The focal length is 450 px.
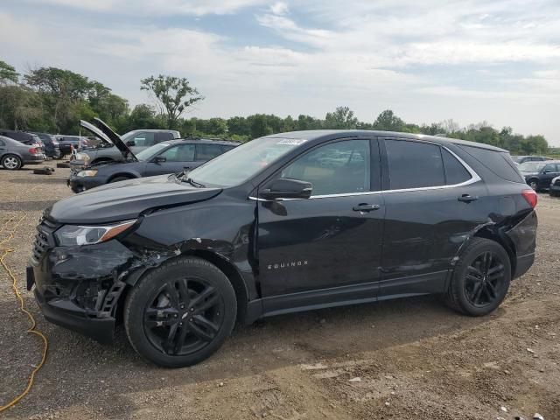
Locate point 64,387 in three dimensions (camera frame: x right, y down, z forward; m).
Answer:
(-1.43, 1.17, 3.01)

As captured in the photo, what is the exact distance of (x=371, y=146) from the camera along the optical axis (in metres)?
4.07

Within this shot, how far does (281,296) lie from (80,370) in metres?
1.54

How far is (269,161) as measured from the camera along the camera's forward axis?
148 inches

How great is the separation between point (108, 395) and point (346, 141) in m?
2.69

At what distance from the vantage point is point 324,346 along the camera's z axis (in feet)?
12.3

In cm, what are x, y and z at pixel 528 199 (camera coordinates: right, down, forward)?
(257, -10, 470)

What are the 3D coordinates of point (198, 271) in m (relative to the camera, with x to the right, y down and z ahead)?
(-0.59, 0.44, 3.25)

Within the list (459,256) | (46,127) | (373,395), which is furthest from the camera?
(46,127)

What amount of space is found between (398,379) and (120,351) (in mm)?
2106

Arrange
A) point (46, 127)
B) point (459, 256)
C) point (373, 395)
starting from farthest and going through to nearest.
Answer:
point (46, 127), point (459, 256), point (373, 395)

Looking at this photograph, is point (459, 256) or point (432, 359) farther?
point (459, 256)

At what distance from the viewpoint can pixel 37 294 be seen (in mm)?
3328

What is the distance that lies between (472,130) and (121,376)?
73.7m

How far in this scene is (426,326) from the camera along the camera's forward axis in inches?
167

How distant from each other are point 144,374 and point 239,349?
30.3 inches

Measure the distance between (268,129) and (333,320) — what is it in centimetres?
5889

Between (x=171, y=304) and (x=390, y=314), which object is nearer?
(x=171, y=304)

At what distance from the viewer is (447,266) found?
4.28 metres

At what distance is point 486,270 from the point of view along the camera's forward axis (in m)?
4.49

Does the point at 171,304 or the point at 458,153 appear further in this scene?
the point at 458,153

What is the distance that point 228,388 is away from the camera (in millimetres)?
3080

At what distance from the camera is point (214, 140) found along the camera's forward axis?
1130 cm
